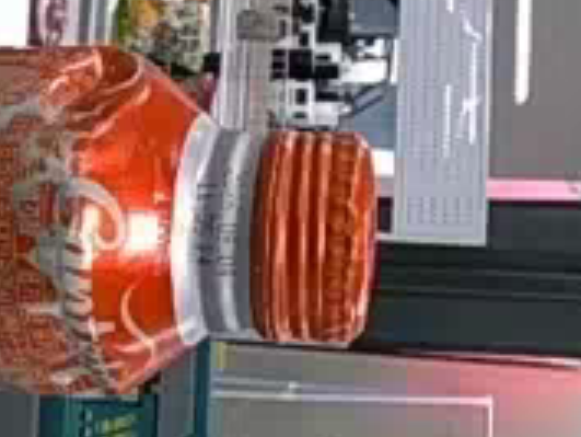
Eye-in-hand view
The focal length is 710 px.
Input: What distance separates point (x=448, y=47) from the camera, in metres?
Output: 1.560
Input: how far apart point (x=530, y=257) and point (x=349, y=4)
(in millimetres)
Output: 7540
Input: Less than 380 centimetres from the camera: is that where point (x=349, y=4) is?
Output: No.
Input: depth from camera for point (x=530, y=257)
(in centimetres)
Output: 152.6
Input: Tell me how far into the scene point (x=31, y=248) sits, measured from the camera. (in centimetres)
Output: 10.4
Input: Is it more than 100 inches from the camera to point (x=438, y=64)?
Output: No.
